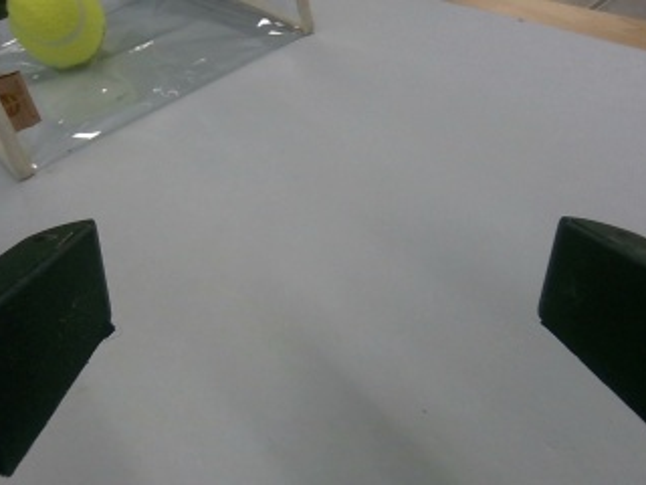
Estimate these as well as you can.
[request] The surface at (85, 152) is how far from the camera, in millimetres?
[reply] 271 millimetres.
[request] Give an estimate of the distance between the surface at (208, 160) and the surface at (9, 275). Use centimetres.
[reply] 20.6 centimetres.
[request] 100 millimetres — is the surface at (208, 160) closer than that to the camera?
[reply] No.
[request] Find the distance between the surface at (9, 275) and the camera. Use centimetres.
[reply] 6.2 centimetres.
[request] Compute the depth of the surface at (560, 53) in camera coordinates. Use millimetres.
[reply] 323 millimetres.
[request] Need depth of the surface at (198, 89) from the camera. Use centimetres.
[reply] 31.6 centimetres.
